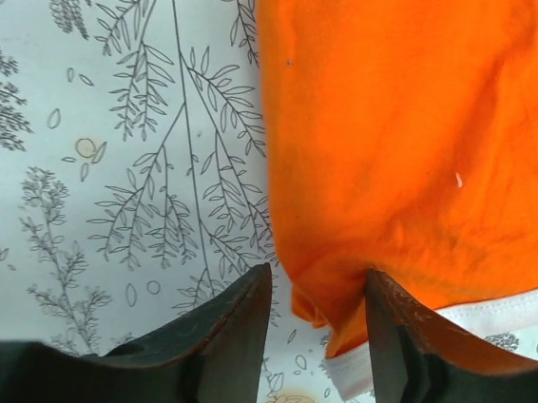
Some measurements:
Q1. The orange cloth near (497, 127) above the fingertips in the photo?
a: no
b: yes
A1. b

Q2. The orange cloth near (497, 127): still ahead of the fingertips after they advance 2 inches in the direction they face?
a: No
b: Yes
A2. a

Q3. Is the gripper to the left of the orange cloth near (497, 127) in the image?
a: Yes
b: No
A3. a

